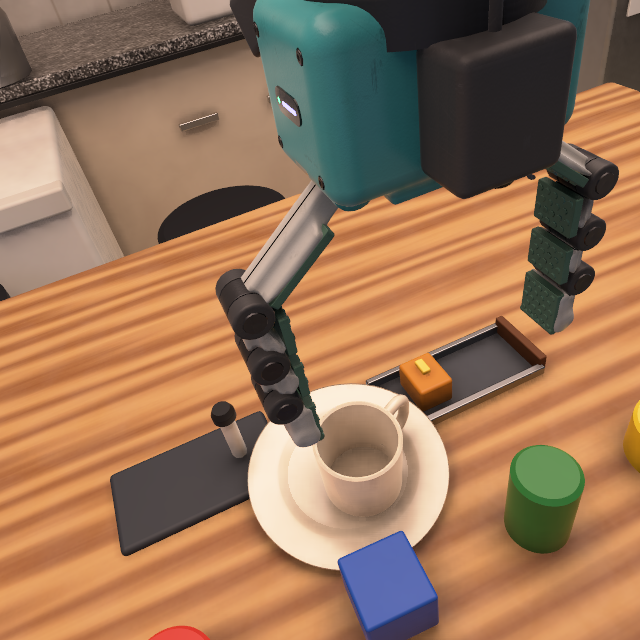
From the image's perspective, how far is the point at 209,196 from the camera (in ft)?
5.184

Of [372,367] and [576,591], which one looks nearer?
[576,591]

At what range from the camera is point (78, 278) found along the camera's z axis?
91.5 cm

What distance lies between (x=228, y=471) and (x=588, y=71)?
2.393 m

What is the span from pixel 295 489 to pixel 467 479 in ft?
0.553

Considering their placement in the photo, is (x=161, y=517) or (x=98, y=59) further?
(x=98, y=59)

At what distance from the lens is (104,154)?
2.140 m

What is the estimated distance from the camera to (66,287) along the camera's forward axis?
2.955 ft

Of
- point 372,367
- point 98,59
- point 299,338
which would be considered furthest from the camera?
point 98,59

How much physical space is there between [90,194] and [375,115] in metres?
2.132

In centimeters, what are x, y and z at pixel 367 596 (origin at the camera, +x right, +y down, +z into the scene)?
(3.6, 21.0, 42.4)

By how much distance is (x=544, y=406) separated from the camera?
589 millimetres

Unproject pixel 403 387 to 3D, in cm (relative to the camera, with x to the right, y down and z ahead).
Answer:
(9.5, 7.7, 63.3)

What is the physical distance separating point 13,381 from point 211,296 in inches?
11.36

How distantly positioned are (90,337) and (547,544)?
63.6 cm

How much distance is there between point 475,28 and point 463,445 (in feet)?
1.624

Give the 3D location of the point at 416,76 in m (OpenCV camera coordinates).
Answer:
(0.024, -0.061, 0.140)

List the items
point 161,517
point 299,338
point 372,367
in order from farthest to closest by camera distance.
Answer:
point 299,338 > point 372,367 > point 161,517

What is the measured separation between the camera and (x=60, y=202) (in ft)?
4.744

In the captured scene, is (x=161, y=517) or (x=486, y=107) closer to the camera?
(x=486, y=107)

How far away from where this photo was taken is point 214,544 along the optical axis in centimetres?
53.4

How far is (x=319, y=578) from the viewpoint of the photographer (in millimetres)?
494

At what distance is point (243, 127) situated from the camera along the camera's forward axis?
7.525 feet
